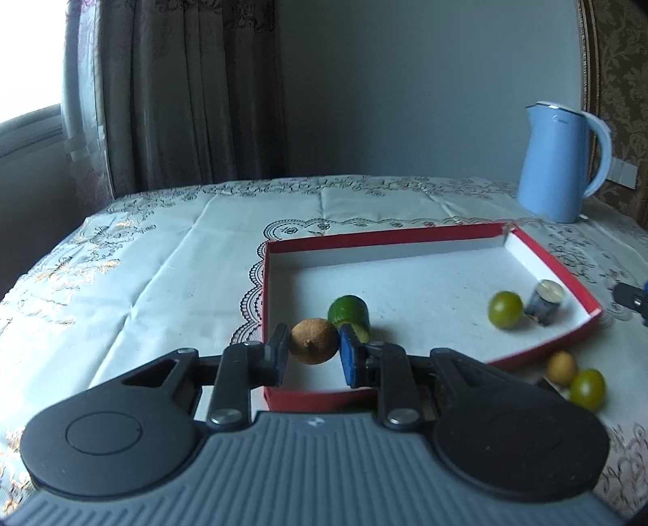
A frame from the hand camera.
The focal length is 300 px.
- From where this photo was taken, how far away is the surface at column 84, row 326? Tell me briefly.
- It's 9.6 in away.
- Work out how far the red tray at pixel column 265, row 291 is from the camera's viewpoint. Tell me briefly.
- The depth is 9.6 in.
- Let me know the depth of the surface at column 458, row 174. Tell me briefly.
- 44.6 in, roughly.
